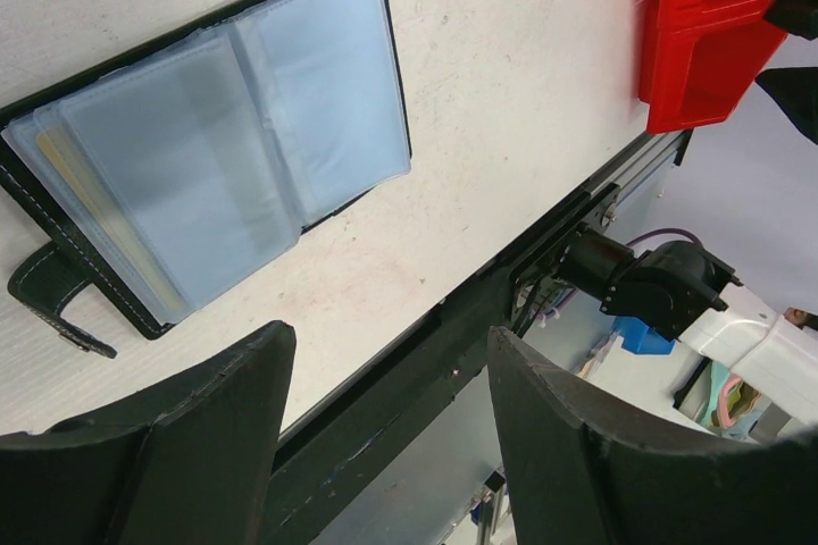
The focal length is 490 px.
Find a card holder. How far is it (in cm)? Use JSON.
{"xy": [175, 159], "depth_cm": 17.0}
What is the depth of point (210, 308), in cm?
22.7
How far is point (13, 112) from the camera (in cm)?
13.8
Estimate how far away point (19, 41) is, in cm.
13.3
